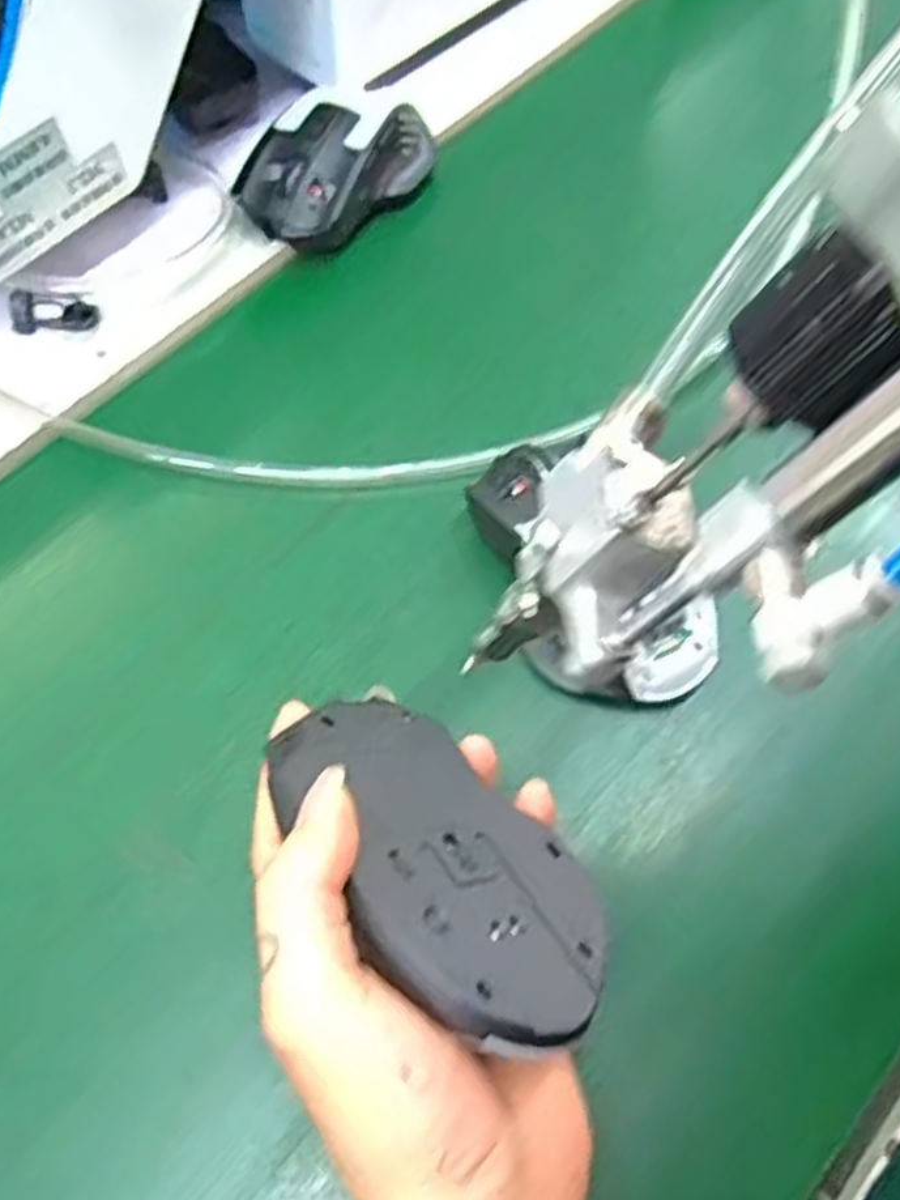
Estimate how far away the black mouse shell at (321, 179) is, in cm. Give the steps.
Endpoints: (255, 226), (417, 110)
Real span ≈ 9.8 cm
Span in the image = √((417 − 255)² + (226 − 110)²) = 199 px
Focal length ≈ 970 px
Depth = focal length × real span ÷ span in the image = 970 × 9.8 ÷ 199 = 47.8 cm
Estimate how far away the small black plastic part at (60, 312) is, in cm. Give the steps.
Endpoints: (8, 312), (100, 312)
Real span ≈ 4.3 cm
Span in the image = 100 − 8 = 92 px
Depth = focal length × real span ÷ span in the image = 970 × 4.3 ÷ 92 = 45.3 cm
